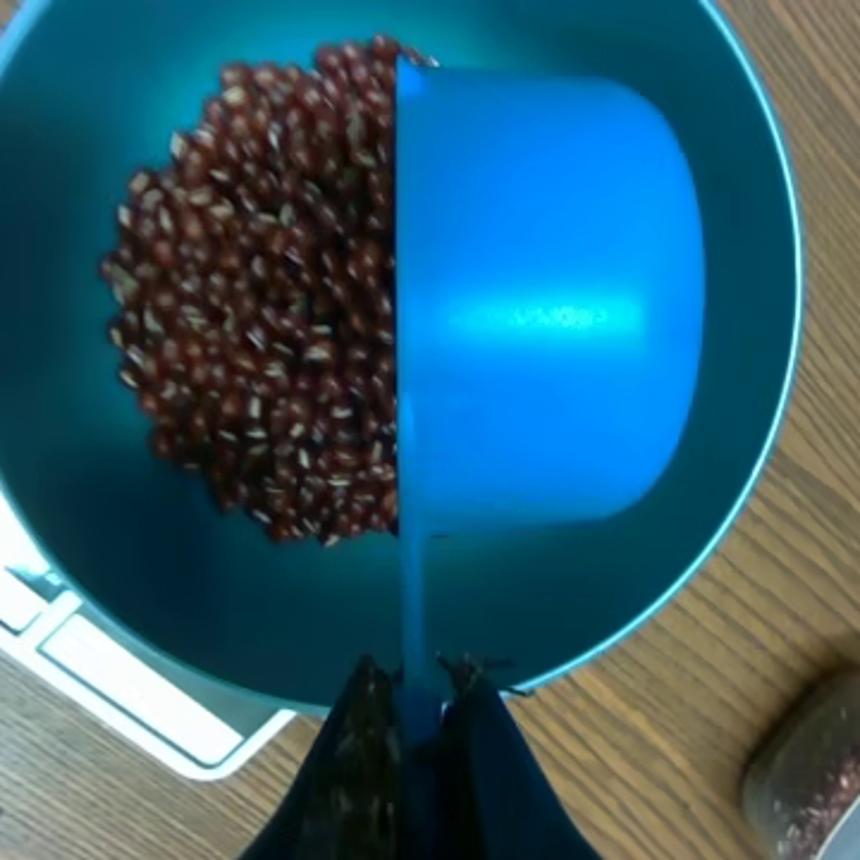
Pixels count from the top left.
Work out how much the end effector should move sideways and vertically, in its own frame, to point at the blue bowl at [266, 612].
Left 1.6 inches and down 1.7 inches
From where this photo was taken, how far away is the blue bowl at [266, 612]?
7.1 inches
